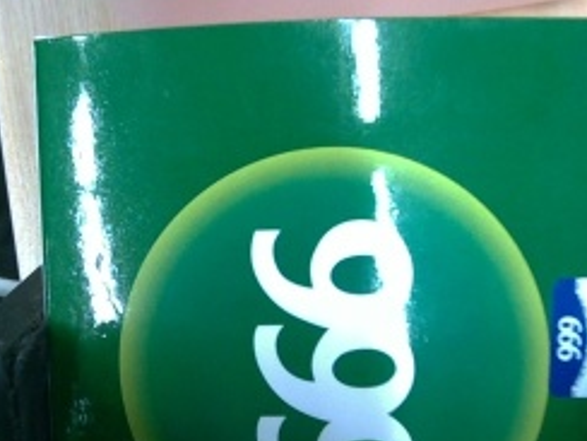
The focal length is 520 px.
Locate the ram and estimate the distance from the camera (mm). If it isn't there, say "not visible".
not visible
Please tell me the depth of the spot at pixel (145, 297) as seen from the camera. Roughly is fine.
59mm
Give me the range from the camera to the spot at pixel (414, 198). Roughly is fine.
59mm
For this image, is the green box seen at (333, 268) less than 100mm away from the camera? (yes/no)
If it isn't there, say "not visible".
yes
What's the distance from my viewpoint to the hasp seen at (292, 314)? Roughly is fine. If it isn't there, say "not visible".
not visible
